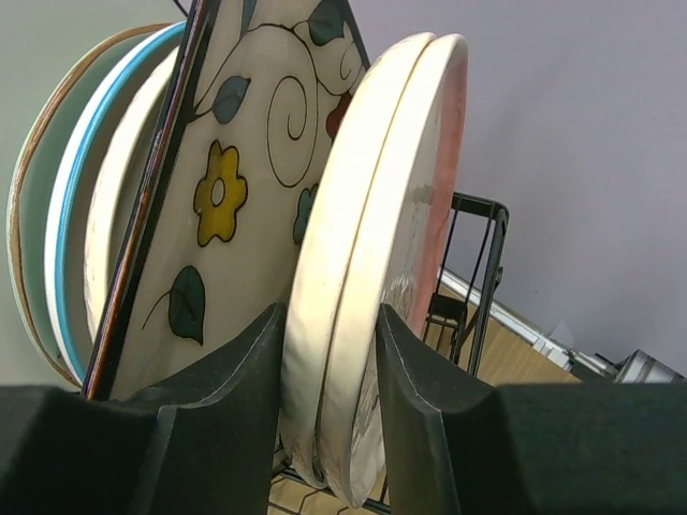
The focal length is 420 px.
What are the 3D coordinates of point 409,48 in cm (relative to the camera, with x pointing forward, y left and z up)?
(14.3, -2.2, 7.2)

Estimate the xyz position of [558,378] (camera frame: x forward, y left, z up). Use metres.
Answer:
(0.464, -0.235, -0.131)

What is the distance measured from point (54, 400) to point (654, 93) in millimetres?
381

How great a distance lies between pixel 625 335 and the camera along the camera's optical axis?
46.2cm

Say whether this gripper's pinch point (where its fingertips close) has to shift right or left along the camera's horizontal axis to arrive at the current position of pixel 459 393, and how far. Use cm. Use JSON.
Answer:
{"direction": "right", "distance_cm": 2.6}

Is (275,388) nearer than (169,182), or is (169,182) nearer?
(169,182)

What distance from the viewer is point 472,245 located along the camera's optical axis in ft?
1.72

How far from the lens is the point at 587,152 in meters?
0.36

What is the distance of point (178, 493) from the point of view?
0.06m

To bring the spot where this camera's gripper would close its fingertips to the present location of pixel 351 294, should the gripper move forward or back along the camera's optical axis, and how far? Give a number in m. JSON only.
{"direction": "back", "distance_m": 0.031}

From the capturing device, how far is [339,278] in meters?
0.12

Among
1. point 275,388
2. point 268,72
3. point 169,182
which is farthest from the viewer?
point 268,72

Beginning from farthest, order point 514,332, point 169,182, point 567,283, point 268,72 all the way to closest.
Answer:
point 514,332 → point 567,283 → point 268,72 → point 169,182

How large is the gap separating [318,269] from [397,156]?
4.0cm

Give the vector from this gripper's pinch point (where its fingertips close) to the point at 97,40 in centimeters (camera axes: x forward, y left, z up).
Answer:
(3.6, 10.5, 11.7)

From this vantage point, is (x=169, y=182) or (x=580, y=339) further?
(x=580, y=339)

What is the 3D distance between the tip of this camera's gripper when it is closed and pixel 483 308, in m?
0.13

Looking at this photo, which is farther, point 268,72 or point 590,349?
point 590,349

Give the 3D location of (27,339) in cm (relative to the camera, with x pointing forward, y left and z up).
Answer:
(17.9, 13.7, -3.4)

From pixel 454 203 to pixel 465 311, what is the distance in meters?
0.18

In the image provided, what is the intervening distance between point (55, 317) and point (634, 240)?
17.25 inches

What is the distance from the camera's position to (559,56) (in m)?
0.32

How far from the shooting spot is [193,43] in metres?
0.10

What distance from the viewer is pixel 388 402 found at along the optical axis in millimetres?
102

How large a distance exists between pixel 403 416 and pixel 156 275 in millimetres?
70

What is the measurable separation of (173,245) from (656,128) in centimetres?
35.4

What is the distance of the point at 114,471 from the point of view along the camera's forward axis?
4.6 centimetres
